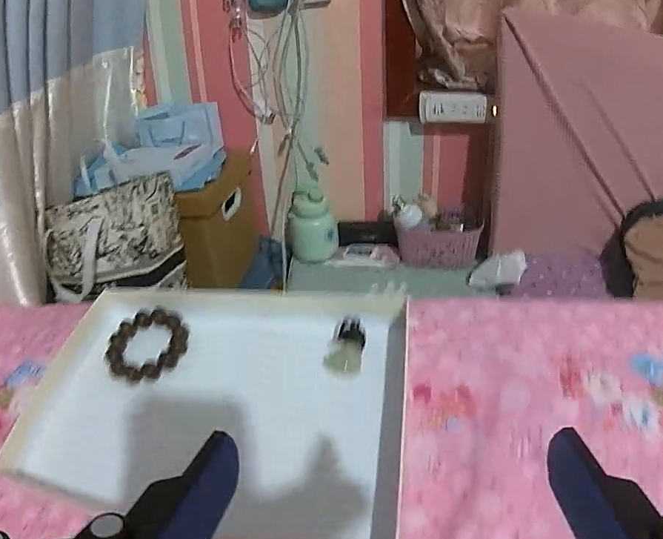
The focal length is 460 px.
So how far away from us is the pink bedspread located at 537,524 in this picture? (Unit: centimeters) Format: JSON Answer: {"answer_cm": 24.6}
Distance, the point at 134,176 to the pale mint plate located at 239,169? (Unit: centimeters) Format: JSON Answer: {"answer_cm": null}
